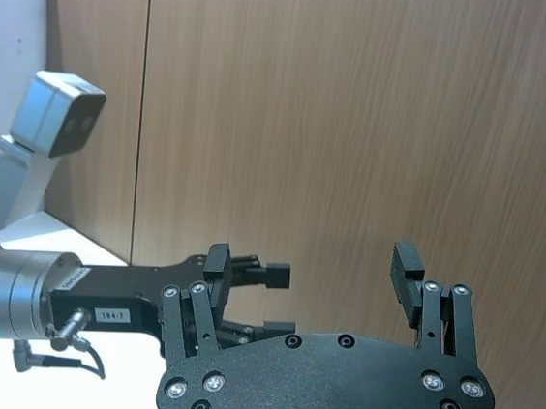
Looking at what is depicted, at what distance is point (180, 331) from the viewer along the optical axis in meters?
0.141

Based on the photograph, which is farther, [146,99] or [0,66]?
[0,66]

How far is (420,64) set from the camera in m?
0.450

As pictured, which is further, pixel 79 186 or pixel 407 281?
pixel 79 186

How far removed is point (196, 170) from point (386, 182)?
0.390 metres

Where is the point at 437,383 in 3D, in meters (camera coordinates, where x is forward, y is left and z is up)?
(0.105, -0.046, -0.051)

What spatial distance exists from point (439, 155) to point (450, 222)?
0.084 meters

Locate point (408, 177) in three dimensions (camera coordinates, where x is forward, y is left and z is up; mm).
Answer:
(479, -173, 35)

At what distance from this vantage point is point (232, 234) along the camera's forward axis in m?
0.701

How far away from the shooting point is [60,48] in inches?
42.40

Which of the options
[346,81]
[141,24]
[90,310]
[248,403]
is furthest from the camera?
[141,24]

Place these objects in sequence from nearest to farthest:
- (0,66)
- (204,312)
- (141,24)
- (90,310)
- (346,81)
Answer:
(204,312), (90,310), (346,81), (141,24), (0,66)

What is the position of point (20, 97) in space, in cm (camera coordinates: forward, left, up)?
(112.6, 73.5, 31.4)

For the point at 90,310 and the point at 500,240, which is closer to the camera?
the point at 90,310

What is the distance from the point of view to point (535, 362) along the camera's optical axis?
0.409 m

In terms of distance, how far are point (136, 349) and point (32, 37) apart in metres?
1.017

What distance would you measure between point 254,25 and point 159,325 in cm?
51.6

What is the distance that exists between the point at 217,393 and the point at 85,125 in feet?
0.608

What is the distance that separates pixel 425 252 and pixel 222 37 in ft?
1.577

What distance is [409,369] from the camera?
10.8 cm

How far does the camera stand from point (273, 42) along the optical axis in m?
0.582

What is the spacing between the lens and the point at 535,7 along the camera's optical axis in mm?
372

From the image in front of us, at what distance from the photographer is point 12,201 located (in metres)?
0.218
